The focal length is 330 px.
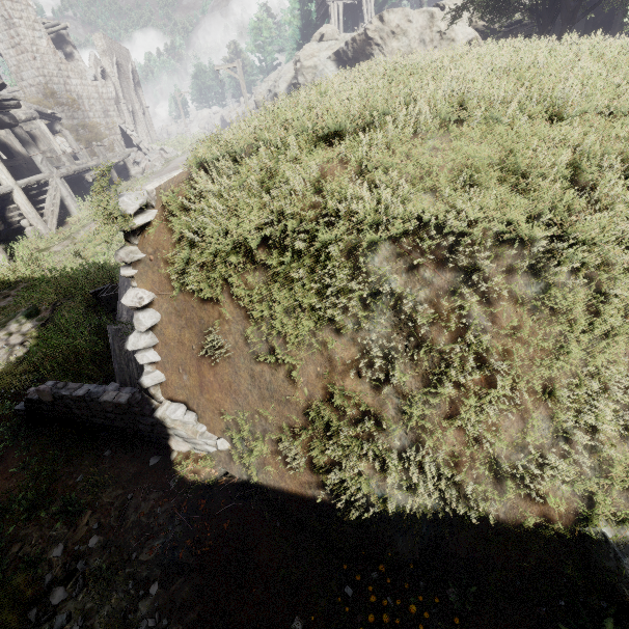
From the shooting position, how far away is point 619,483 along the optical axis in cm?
242

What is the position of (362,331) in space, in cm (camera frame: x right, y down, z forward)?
(42, 15, 296)

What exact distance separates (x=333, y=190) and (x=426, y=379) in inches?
69.5

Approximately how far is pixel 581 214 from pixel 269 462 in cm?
363

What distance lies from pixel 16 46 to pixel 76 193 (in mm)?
11956

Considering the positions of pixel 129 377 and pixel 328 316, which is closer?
pixel 328 316

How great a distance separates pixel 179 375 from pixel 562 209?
4.22m

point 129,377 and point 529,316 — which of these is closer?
point 529,316

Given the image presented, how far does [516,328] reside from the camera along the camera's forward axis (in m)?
2.66

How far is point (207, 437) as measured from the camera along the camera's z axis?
160 inches

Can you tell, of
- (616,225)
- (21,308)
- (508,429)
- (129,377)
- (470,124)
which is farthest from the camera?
(21,308)

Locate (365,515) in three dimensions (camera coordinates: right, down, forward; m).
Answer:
(0.41, 1.62, 2.73)

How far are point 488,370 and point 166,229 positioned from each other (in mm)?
3322

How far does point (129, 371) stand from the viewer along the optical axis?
5.20 m

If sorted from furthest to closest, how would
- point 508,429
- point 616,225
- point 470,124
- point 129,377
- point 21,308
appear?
point 21,308 → point 129,377 → point 470,124 → point 508,429 → point 616,225

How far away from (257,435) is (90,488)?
2.29 m

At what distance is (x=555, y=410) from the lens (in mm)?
2608

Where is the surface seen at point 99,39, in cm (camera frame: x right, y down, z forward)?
(-1846, -2352, 2769)

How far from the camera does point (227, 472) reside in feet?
13.2

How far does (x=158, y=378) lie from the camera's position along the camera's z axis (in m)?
4.22

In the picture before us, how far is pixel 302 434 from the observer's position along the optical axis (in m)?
3.26

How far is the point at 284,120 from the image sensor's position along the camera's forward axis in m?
3.31
